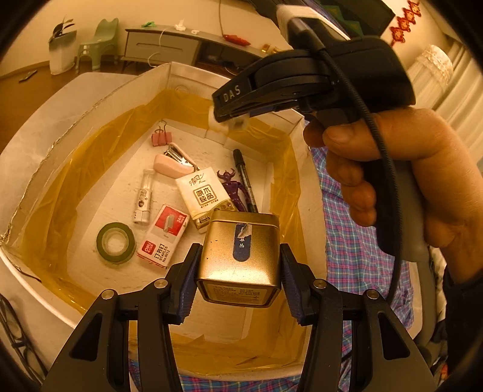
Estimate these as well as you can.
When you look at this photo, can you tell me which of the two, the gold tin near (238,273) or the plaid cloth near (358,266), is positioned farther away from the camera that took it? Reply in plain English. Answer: For the gold tin near (238,273) versus the plaid cloth near (358,266), the deeper object is the plaid cloth.
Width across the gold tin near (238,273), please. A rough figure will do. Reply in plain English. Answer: The gold tin near (238,273) has a width of 4 centimetres.
